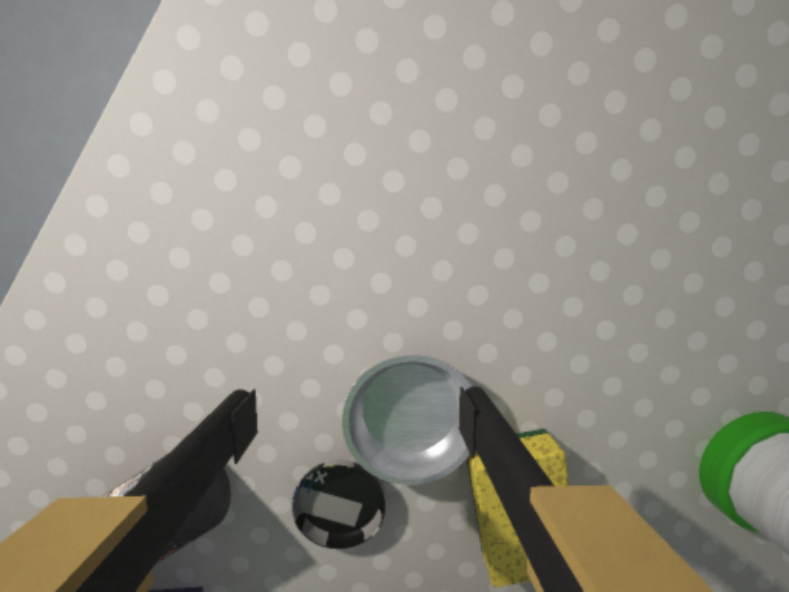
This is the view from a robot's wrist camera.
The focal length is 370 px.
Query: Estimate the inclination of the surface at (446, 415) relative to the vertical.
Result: around 90 deg
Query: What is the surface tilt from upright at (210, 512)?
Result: around 0 deg
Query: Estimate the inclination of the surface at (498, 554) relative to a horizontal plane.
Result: around 2 deg
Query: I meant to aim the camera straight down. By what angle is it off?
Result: around 9 deg
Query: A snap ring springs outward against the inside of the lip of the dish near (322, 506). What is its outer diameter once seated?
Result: around 3 in
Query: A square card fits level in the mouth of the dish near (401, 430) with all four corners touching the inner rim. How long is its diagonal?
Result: around 3 in
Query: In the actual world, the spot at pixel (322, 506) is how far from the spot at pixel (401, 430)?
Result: around 3 in
